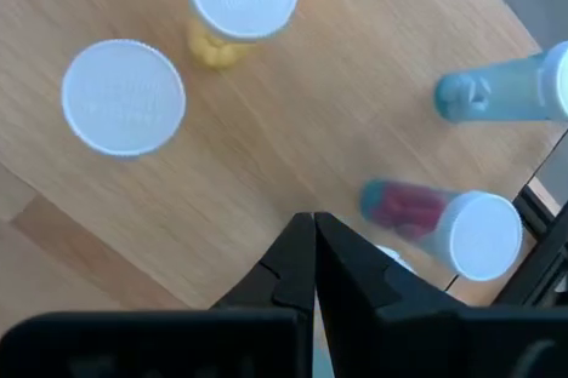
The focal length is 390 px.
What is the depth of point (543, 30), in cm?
141.5
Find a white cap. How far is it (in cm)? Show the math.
Position in the image: (123, 89)
Endpoints: (62, 98), (185, 98)
Apparent size = 185 - 62 = 123 px
Physical size ≈ 2.6 cm
Distance from the camera = focal length × physical size / apparent size = 390 × 2.6 / 123 = 8.2 cm
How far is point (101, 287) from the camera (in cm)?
28.3
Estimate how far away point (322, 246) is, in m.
0.088
